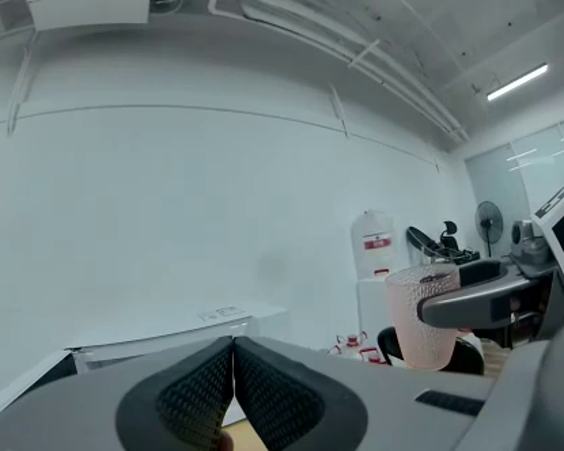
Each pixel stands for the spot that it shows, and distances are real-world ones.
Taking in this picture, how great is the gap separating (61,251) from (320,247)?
149.6 centimetres

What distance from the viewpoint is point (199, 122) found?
44.11 inches

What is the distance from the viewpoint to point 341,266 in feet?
4.95

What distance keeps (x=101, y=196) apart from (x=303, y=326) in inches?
54.10

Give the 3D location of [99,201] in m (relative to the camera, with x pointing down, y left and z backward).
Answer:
(-0.131, 0.856, -0.734)

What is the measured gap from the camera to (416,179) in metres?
2.65

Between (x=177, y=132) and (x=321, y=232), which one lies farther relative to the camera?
(x=321, y=232)

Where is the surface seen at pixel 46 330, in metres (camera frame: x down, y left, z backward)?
(0.483, 1.029, -0.468)

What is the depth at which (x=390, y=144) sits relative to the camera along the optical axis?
7.962 feet

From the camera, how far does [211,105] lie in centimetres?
119.6

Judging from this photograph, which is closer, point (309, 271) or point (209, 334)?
point (209, 334)

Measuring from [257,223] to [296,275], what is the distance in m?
0.41

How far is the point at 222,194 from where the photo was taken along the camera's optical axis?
1.11 metres

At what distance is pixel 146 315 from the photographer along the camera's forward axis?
760 mm

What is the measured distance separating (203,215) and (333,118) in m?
1.57

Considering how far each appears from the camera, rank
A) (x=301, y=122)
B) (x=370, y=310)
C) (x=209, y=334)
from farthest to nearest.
(x=301, y=122), (x=370, y=310), (x=209, y=334)

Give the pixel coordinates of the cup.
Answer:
(417, 344)

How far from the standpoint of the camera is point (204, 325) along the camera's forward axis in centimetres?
32.9
